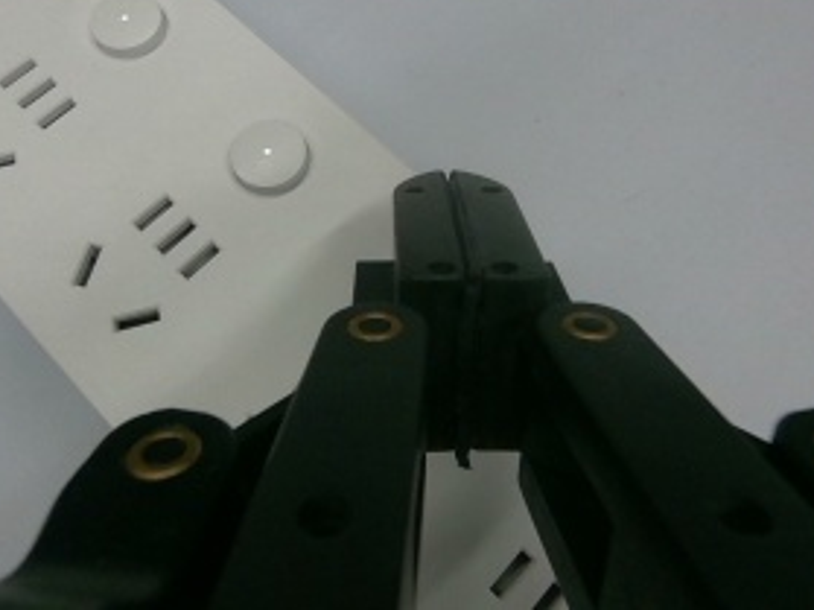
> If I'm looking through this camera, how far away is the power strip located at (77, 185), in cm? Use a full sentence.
From the lens, the power strip located at (77, 185) is about 12 cm away.
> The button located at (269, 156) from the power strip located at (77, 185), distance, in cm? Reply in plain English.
Straight-line distance, the button located at (269, 156) to the power strip located at (77, 185): 4 cm.
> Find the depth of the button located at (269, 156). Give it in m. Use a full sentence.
Seen from the camera, the button located at (269, 156) lies at a depth of 0.12 m.
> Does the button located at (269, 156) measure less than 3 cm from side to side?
yes
